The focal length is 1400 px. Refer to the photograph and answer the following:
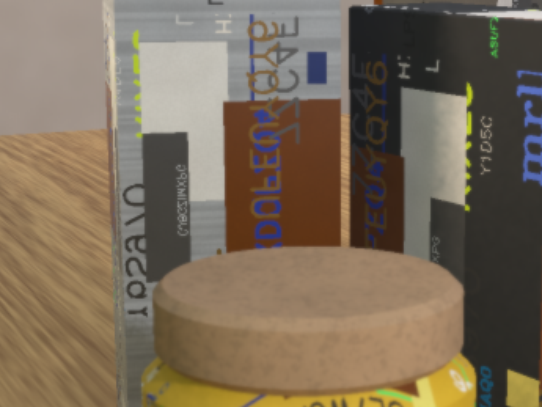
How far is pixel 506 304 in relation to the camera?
0.422 meters

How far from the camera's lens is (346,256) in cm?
30.4

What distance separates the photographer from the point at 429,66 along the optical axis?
1.444ft

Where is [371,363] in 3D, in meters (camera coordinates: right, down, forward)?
(0.019, 0.030, 0.258)

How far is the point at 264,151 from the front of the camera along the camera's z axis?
43.4 centimetres

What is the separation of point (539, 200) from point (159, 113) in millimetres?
117

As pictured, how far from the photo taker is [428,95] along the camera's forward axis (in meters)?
0.443

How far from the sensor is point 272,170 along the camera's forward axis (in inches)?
17.16

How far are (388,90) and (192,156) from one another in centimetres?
7.3

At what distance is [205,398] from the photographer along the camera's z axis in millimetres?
266

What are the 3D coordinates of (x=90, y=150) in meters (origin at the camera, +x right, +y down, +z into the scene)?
(-0.158, -0.047, 1.245)

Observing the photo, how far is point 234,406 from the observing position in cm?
26.2

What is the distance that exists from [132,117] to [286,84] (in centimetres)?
4.8

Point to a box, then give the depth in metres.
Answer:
(508, 189), 0.415 metres
